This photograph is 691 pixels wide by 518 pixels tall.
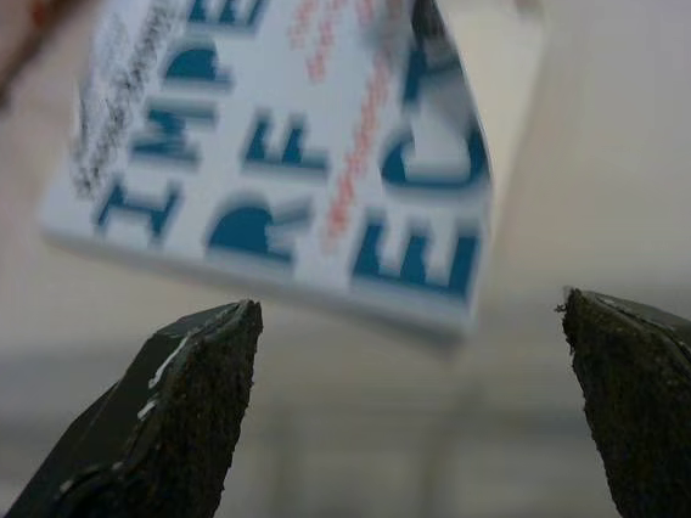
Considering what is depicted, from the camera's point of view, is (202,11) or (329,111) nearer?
(329,111)

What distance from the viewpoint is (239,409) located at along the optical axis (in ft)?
0.32

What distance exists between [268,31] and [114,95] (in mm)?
77

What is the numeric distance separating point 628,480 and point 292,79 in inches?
6.97

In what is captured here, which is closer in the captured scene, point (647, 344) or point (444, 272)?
point (647, 344)

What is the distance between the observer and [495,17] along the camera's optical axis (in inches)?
7.77

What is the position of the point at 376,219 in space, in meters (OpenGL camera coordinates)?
(0.010, 0.013, -0.164)

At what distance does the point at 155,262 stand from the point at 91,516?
157 mm

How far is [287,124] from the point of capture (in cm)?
19.3

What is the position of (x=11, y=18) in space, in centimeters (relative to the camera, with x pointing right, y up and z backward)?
(-19.7, 14.2, -30.2)

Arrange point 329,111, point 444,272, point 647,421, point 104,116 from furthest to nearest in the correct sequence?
point 104,116, point 329,111, point 444,272, point 647,421

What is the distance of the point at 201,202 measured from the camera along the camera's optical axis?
0.644 feet

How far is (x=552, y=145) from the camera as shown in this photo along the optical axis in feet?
0.61

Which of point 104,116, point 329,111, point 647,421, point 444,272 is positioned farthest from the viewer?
point 104,116

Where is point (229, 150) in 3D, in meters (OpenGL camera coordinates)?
(-0.046, 0.043, -0.200)

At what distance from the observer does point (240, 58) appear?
217 mm

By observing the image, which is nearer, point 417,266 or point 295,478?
point 417,266

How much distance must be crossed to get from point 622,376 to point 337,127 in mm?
133

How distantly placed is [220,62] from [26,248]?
126 mm

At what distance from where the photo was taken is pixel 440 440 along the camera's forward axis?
17.9 centimetres

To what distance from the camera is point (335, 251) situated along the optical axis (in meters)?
0.17

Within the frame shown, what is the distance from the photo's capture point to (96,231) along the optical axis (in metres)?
0.21

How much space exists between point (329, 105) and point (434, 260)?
7.7cm
